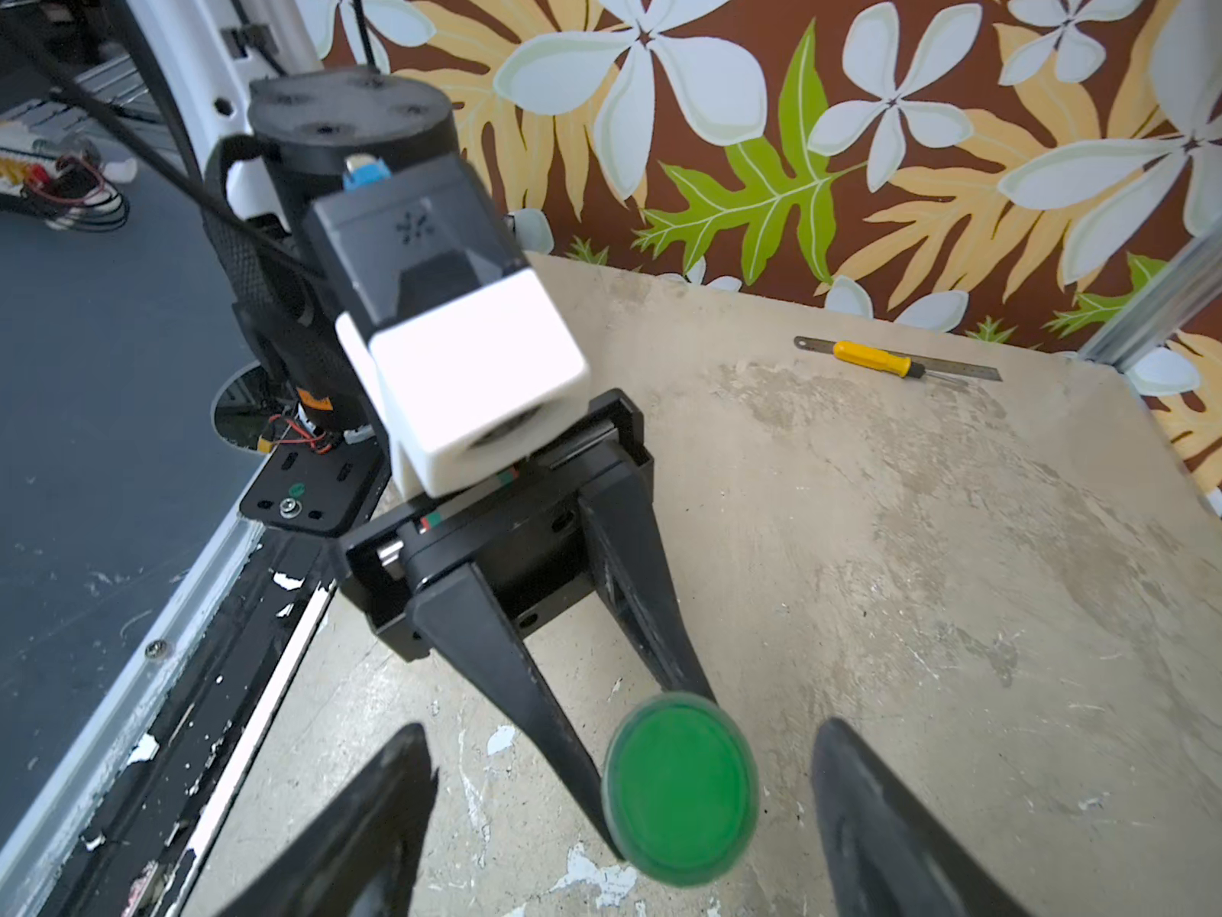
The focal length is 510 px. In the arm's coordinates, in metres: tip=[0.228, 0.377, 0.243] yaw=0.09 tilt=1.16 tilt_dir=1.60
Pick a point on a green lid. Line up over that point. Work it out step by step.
Green lid: at (681, 791)
Spot straight below the gripper: (611, 770)
Offset right in the picture ≈ 0.014 m
Offset up in the picture ≈ -0.003 m
Picture right, in the arm's axes = (cos(yaw), sin(yaw)) = (cos(0.09), sin(0.09)) = (0.996, 0.090)
Picture up, in the arm's axes = (-sin(yaw), cos(yaw)) = (-0.090, 0.996)
Move = offset right * picture right + offset up * picture up = 0.014 * (0.996, 0.090) + (-0.003) * (-0.090, 0.996) = (0.014, -0.002) m
Goal = tip + move = (0.228, 0.377) + (0.014, -0.002) = (0.242, 0.375) m
Length of the move = sqrt(0.014^2 + (-0.002)^2) = 0.014 m
Already lined up (within 0.02 m)? 0.014 < 0.02, so yes
